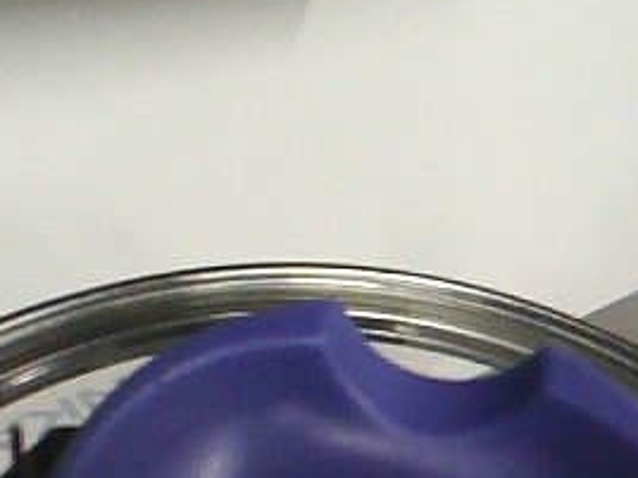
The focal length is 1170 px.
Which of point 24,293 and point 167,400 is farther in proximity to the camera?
point 24,293

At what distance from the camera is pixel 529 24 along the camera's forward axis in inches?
24.05

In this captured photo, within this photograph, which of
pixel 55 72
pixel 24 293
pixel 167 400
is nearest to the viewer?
pixel 167 400

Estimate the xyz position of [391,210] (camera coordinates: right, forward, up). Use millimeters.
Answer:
(37, 595, 15)

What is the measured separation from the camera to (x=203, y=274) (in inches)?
7.19

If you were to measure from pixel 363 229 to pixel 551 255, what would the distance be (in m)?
0.180

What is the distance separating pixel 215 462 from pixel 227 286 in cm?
8.3

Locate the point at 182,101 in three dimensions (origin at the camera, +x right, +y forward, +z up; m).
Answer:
(-0.055, 0.476, 0.056)

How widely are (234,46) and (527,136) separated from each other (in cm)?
22.6

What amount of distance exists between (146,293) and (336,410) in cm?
8.1

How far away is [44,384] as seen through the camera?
0.572 ft

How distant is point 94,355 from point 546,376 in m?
0.092

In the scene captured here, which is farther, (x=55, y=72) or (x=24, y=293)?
(x=24, y=293)

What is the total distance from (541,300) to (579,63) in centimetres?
15.9

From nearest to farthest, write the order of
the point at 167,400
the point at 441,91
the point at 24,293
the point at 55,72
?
the point at 167,400, the point at 55,72, the point at 24,293, the point at 441,91

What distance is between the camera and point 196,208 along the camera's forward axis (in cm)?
50.4

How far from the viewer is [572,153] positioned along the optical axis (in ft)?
2.256

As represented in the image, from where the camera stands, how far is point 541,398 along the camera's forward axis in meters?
0.101

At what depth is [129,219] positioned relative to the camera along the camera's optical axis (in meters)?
0.483

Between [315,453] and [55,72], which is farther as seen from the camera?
[55,72]

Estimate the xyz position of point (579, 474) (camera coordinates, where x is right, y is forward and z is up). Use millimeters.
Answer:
(22, 98, -20)

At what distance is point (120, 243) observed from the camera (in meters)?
0.484

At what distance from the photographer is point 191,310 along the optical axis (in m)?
0.181
